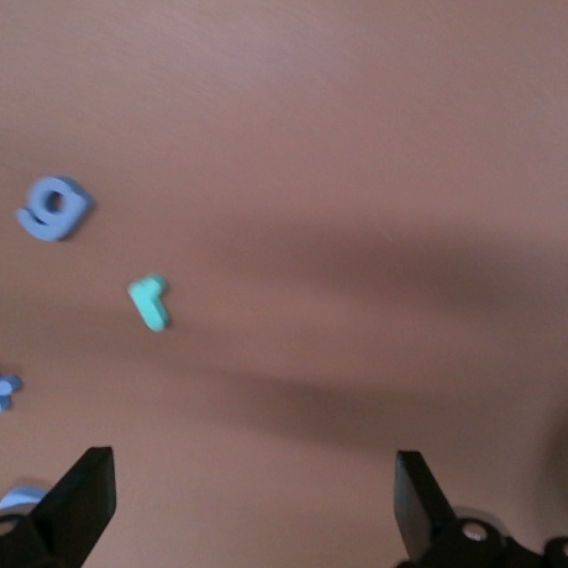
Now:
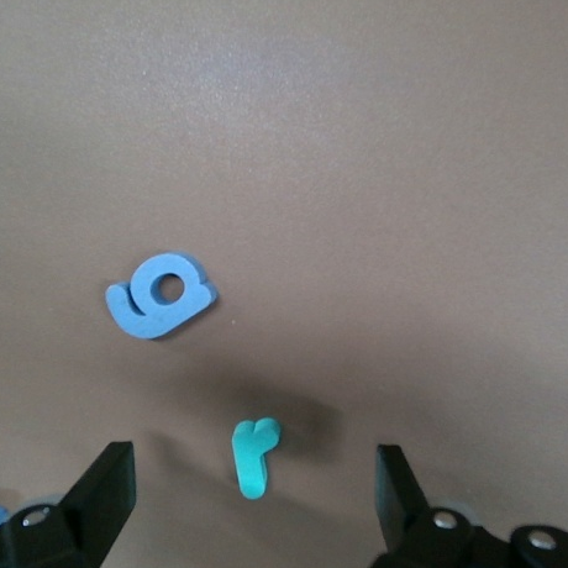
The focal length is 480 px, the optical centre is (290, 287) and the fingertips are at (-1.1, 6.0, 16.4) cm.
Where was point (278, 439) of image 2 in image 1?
[162, 286]
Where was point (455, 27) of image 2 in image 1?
out of view
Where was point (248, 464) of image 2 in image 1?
[148, 308]
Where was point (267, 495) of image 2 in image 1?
[172, 327]
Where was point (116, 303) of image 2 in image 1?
[25, 220]
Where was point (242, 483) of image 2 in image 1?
[147, 321]
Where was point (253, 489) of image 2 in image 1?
[157, 324]
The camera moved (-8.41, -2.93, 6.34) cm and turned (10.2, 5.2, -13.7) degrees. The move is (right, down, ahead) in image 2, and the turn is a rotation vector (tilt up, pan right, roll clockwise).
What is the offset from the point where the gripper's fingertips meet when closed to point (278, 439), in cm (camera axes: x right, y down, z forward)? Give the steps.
In image 1: (162, 286)
Lens distortion: small
Corrected for the turn = (162, 286) rotated by (-10.2, -5.2, 13.7) degrees = (106, 336)
Disparity in x = 106 - 278 = -172 px
Pixels from centre = 106 - 290 = -184 px
Depth = (focal length * move right - pixels from centre * move ahead) / disparity = (480 * (-8.41) - (-184) * 6.34) / (-172) = (-4036.8 - (-1166.56)) / (-172) = -2870.24 / (-172) = 16.7 cm
Right of the camera = (x - centre x) * depth / focal length = (278 - 290) * 16.7 / 480 = -0.4 cm
Down from the camera = (y - centre y) * depth / focal length = (439 - 287) * 16.7 / 480 = 5.3 cm
From the fingertips = (right, down, depth) - fingertips = (-0.4, 5.3, 16.7) - (-1.1, 6.0, 16.4) = (0.7, -0.7, 0.3) cm
Is that point where the fingertips would close? yes
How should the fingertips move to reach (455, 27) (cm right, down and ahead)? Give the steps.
In image 1: out of view, so can't triangulate
Estimated depth ~ 15.4 cm
Right of the camera = (x - centre x) * depth / focal length = (455 - 290) * 15.4 / 480 = 5.3 cm
Down from the camera = (y - centre y) * depth / focal length = (27 - 287) * 15.4 / 480 = -8.3 cm
From the fingertips = (right, down, depth) - fingertips = (5.3, -8.3, 15.4) - (-1.1, 6.0, 16.4) = (6.4, -14.3, -1.0) cm
Is that point where the fingertips would close? no
